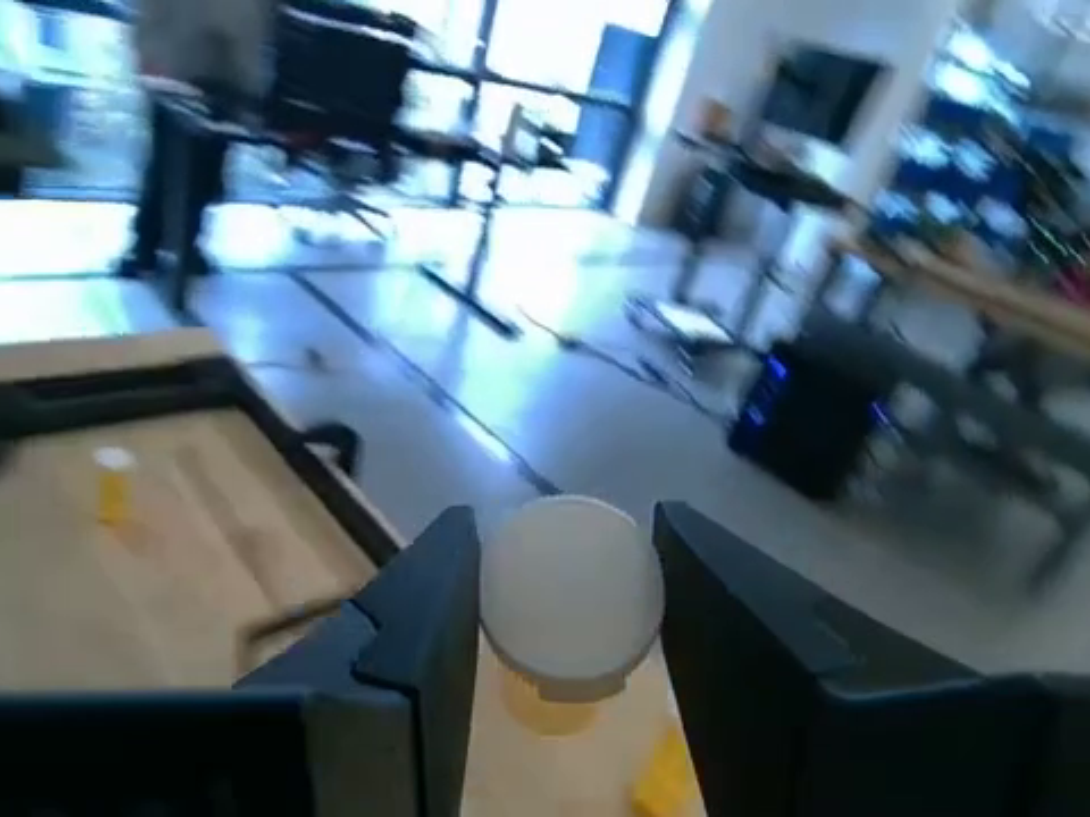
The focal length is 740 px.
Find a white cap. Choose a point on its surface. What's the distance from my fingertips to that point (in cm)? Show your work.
Where the fingertips would meet: at (573, 533), depth ≈ 10.9 cm
White cap: at (568, 559), depth ≈ 9.9 cm
Forward = object depth − fingertip depth = 9.9 − 10.9 = -1.0 cm
Right of the fingertips ≈ -0.2 cm
Down from the fingertips ≈ 0.2 cm
Straight-line distance = √(forward² + right² + down²) = √((-1.0)² + (-0.2)² + 0.2²) = 1.0 cm
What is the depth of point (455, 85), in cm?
347.3
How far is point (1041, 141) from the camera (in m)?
3.185
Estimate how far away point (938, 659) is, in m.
0.063
